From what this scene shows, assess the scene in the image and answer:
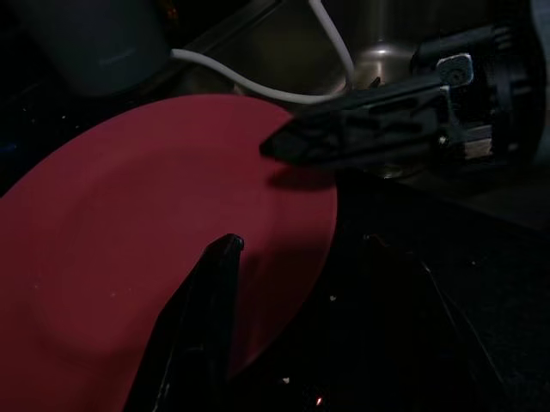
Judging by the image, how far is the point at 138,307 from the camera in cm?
16.9

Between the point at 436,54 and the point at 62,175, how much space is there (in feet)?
0.78

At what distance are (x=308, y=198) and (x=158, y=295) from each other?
87 mm

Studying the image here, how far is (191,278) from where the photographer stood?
83 mm

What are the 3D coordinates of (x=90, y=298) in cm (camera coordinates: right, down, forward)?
(-9.6, 4.9, 17.9)

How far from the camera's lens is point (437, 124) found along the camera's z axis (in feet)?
0.42

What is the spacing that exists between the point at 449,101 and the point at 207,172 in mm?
143

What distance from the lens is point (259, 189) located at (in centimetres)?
19.7

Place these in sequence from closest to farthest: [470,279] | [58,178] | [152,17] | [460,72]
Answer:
[460,72]
[470,279]
[58,178]
[152,17]

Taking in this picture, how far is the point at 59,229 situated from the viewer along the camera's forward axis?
217mm

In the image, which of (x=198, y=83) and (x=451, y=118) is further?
(x=198, y=83)

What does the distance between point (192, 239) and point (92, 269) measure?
0.06 m

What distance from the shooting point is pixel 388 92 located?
0.13 metres

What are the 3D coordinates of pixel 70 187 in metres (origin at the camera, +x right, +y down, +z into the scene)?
(-0.139, -0.011, 0.235)

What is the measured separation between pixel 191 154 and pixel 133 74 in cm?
14.8

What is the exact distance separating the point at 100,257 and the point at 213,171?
0.269ft

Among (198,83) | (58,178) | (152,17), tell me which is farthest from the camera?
(198,83)

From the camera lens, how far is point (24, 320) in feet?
0.56

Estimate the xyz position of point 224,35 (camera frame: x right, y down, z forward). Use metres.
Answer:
(-0.063, -0.207, 0.428)

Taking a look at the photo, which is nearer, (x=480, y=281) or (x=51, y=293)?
(x=480, y=281)

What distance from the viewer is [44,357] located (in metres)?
0.15

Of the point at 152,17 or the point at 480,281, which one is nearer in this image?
the point at 480,281

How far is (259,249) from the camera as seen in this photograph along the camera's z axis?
6.61 inches
